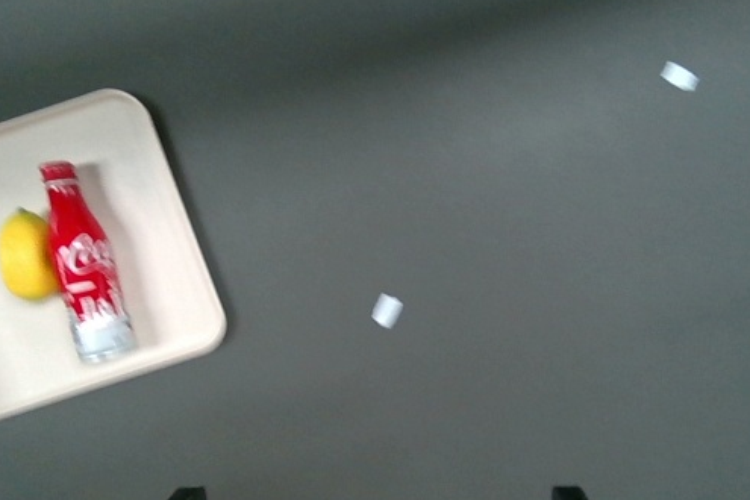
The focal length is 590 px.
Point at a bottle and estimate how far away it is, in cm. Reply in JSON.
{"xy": [81, 252], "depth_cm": 53.7}
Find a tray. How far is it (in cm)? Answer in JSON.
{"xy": [0, 349], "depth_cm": 59.0}
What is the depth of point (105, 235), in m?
0.566
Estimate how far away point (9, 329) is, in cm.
58.8
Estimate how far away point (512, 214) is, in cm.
58.7
